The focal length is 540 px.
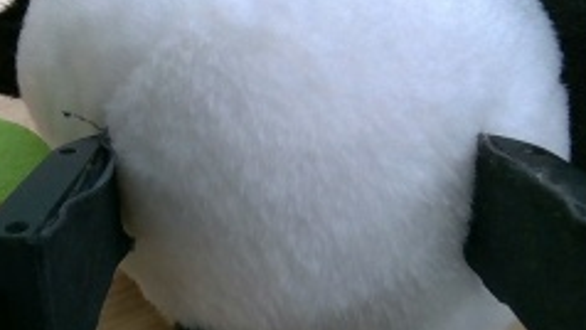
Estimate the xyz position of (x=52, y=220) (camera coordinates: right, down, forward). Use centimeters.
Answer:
(-3.2, 0.7, 6.8)

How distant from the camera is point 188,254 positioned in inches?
3.85

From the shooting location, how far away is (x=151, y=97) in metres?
0.098

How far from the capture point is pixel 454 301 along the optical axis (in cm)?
9.8

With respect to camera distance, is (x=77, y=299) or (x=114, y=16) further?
(x=114, y=16)

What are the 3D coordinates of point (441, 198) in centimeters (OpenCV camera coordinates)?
(2.4, 0.5, 8.9)

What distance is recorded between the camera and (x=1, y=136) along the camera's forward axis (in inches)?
6.84

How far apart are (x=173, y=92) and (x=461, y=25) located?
5.7 centimetres

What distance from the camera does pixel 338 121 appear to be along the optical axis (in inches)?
3.78

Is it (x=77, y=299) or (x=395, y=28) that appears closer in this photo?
(x=77, y=299)

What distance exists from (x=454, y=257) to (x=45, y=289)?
0.065 meters

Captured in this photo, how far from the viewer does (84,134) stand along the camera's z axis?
0.106 meters

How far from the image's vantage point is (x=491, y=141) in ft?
0.296

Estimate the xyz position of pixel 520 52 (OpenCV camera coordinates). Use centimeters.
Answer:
(4.6, -2.3, 11.4)

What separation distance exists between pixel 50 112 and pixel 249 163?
0.185 feet

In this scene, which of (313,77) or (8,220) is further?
(313,77)

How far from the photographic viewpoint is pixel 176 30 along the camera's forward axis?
9.7cm

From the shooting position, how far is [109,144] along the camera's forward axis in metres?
0.092
